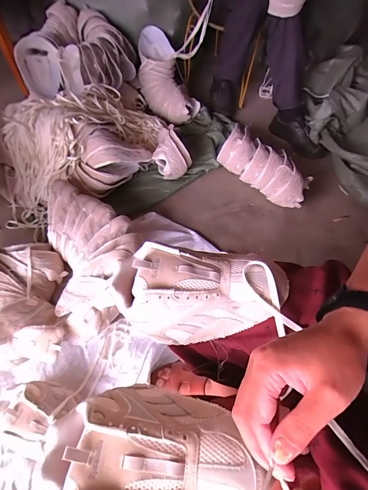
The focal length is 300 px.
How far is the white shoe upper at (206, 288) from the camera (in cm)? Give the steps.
Opposite edges: (112, 286), (279, 310)
True size ≈ 23.7 cm
Apparent size = sqrt((279 - 112)^2 + (310 - 286)^2) = 169 px
Depth = focal length * true size / apparent size = 300 * 23.7 / 169 = 42.1 cm
